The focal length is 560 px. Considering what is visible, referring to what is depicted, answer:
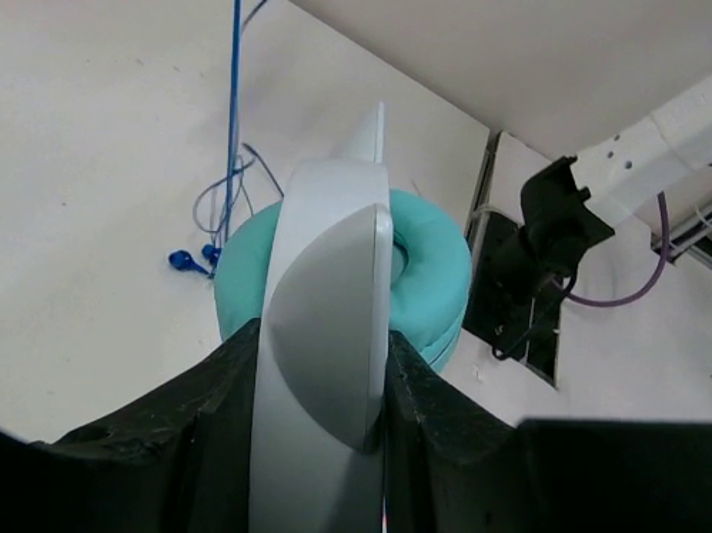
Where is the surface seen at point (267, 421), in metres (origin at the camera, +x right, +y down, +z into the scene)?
(-0.019, 0.033, 0.119)

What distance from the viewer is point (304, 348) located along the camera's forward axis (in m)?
0.120

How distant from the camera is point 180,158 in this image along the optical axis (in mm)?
528

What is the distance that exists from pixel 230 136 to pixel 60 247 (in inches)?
8.43

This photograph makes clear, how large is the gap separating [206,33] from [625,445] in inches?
28.25

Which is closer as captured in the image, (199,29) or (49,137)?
(49,137)

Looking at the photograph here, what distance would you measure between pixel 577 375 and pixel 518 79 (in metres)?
0.415

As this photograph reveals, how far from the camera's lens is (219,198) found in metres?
0.520

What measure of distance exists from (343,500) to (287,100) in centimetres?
59.5

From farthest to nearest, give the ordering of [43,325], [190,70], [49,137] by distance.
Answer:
[190,70] → [49,137] → [43,325]

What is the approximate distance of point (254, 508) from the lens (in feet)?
0.383

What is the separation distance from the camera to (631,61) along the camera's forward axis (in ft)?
2.345

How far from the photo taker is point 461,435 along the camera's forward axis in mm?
78

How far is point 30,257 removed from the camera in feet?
1.334

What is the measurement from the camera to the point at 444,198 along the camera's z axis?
680 millimetres

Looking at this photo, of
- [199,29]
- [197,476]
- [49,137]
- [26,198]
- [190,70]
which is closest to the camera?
[197,476]

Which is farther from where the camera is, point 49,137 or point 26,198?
point 49,137

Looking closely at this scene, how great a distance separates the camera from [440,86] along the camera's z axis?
32.28 inches

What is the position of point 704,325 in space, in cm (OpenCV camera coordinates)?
(48.1, 8.2, 77.4)

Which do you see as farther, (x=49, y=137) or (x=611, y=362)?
(x=611, y=362)

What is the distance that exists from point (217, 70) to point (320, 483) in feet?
1.961

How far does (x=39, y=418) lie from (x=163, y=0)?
1.700ft

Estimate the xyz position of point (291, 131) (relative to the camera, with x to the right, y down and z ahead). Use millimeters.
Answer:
(-71, -150, 625)
